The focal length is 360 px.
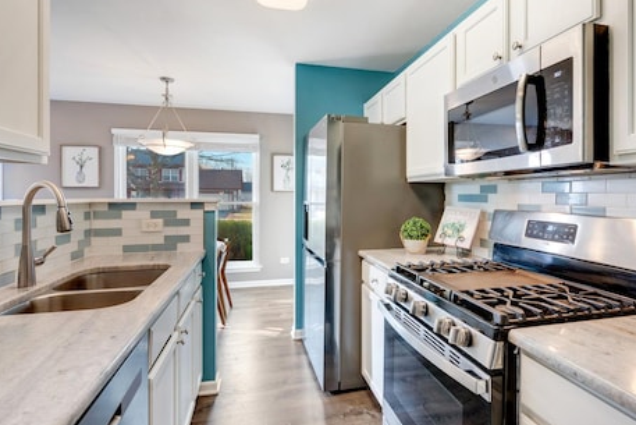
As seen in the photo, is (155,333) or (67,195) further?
(67,195)

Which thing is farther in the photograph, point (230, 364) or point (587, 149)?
point (230, 364)

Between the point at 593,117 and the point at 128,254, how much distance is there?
94.6 inches

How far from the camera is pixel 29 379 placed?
79 cm

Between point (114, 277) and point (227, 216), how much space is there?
321 centimetres

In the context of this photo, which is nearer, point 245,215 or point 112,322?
point 112,322

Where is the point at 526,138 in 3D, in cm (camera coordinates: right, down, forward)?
(73, -26, 119)

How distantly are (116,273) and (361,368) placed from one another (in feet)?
5.04

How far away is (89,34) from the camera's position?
277 centimetres

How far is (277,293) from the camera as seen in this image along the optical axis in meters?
4.73

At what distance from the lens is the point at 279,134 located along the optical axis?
201 inches

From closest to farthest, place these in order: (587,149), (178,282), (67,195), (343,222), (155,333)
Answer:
(587,149) < (155,333) < (178,282) < (343,222) < (67,195)

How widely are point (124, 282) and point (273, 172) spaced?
328cm

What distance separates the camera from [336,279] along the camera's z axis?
2.33 m

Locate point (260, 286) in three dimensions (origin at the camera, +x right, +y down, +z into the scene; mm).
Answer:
(-753, 994, 5076)

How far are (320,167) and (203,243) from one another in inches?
35.2

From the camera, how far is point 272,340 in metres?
3.25

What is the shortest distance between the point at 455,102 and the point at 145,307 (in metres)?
1.55

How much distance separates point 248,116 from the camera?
5070 mm

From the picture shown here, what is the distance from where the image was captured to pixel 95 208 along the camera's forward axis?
2290 millimetres

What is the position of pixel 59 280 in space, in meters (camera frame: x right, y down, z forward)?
(-1.10, 0.29, 1.67)

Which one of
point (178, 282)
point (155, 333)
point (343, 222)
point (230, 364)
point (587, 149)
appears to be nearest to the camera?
point (587, 149)

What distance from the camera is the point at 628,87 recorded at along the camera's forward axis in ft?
3.09
